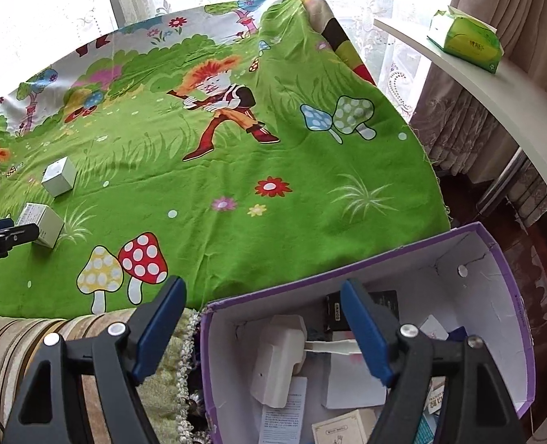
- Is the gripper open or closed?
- The gripper is open, with its two fingers spread apart.
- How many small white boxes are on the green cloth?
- Two boxes.
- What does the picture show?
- A gripper with dark blue finger pads is over a purple-edged bin of boxes and other items, beside a green cartoon-print cloth with two small white boxes on it.
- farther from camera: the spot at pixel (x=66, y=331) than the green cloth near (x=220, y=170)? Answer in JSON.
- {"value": false}
